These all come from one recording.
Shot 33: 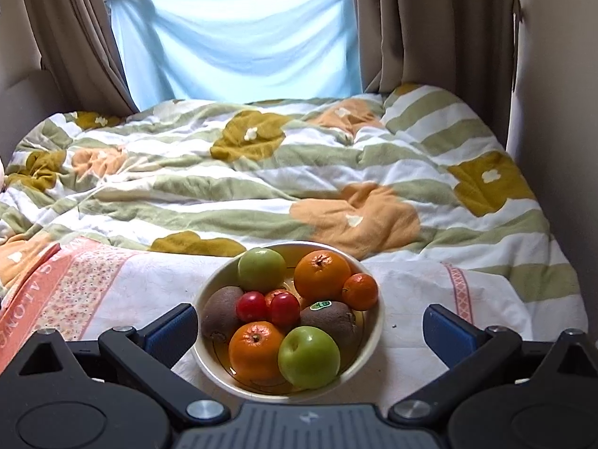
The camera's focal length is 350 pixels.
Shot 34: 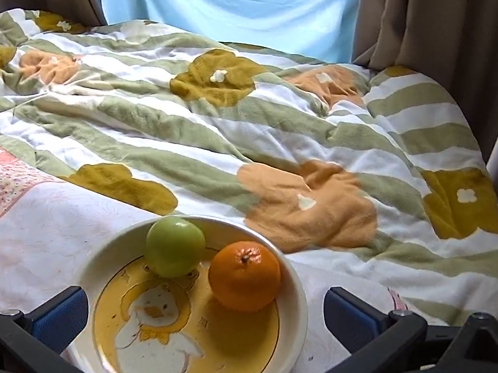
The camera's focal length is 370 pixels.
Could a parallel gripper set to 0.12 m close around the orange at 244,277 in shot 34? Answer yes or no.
yes
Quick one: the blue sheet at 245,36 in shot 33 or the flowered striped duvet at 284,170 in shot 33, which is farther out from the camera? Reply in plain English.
Seen from the camera, of the flowered striped duvet at 284,170 in shot 33 and the blue sheet at 245,36 in shot 33 the further one is the blue sheet.
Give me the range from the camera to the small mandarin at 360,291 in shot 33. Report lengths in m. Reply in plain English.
Measured from the camera, the small mandarin at 360,291 in shot 33 is 0.331 m away.
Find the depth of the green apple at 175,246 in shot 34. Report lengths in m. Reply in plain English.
The depth at the green apple at 175,246 in shot 34 is 0.317 m.
